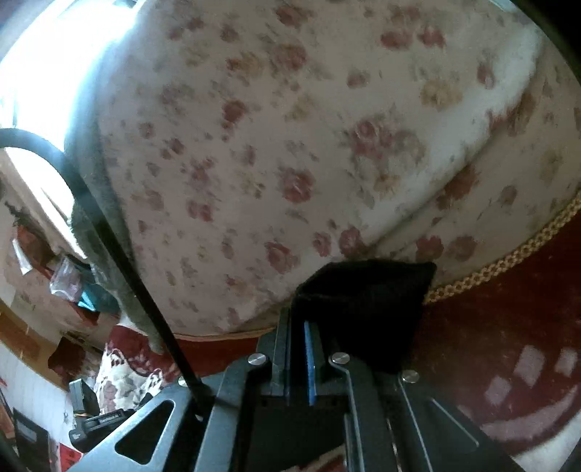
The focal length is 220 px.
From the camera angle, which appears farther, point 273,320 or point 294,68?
point 273,320

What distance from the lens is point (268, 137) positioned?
0.527 ft

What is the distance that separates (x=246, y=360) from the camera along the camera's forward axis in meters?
0.07

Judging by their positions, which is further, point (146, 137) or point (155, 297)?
point (155, 297)

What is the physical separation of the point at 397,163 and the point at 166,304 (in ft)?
1.38

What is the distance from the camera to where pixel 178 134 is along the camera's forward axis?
0.20 m

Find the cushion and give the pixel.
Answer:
[370, 291]

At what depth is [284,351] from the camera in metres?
0.08

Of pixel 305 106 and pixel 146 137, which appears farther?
pixel 146 137

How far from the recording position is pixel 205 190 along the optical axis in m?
0.21

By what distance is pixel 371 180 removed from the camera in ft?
0.43

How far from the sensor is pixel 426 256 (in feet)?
0.46

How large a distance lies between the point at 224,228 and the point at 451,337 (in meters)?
0.22

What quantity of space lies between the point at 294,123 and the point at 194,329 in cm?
35.9

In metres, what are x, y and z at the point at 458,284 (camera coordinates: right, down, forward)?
(0.129, 0.022, 0.138)

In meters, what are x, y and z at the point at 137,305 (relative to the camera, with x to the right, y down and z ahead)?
(-0.362, 0.115, 0.420)

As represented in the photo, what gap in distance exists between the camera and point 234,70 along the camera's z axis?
0.14 m

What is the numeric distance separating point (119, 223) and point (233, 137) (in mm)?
336
